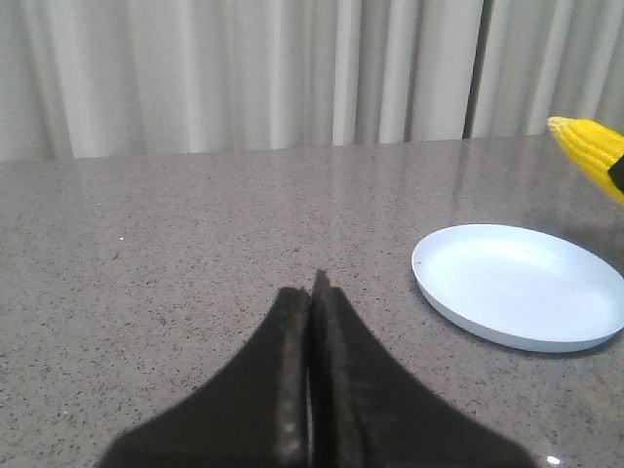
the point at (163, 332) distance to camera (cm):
38.3
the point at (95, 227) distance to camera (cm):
54.4
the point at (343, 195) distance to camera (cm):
63.2
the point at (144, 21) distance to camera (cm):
69.6
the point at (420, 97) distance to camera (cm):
84.7
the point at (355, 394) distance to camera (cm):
7.3
